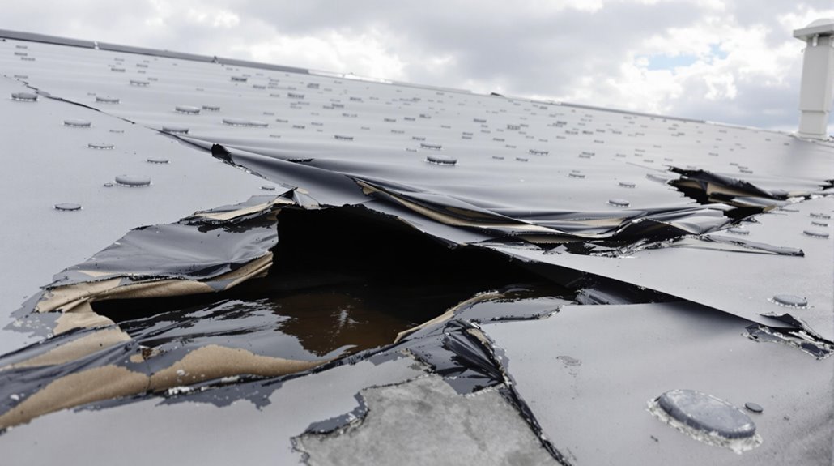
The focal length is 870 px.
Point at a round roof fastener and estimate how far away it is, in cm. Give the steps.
Position in the image: (706, 413)
Edges: (660, 396), (755, 430)
Size in the image = √((755 - 660)² + (430 - 396)²) = 101 px
Physical size ≈ 7.8 cm
Depth = focal length × physical size / size in the image = 870 × 7.8 / 101 = 67.2 cm
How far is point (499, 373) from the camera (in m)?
0.718
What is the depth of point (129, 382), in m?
0.651
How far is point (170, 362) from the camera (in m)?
0.675
